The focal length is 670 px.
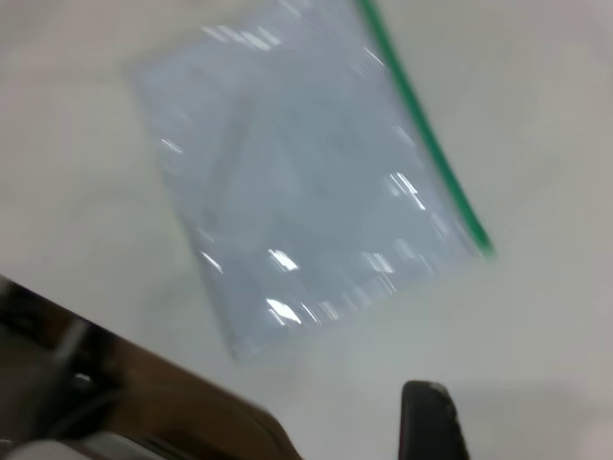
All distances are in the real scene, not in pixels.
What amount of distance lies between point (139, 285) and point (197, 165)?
0.123m

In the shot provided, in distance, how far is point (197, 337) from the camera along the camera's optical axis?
59.2 centimetres

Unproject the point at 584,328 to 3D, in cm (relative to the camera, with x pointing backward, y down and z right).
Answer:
(-54.0, 7.8, 22.0)

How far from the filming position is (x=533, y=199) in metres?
0.570

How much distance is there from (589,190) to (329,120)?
228mm

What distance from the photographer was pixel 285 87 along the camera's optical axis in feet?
2.078

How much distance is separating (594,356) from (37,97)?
1.850 feet

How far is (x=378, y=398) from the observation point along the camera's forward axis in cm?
55.4

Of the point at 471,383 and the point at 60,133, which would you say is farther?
the point at 60,133

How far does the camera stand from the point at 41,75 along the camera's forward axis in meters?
0.683

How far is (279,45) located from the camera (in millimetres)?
645

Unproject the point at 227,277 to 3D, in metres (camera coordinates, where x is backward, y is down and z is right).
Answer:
(-0.600, 0.042, -0.071)

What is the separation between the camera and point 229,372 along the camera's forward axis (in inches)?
22.85

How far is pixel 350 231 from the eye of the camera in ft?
1.937

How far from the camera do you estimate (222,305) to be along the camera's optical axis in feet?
1.951

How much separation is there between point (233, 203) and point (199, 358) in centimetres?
14.2

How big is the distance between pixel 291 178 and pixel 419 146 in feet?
0.382

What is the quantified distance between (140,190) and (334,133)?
0.622ft

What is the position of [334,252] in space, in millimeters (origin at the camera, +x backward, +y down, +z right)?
(-588, 20, 25)
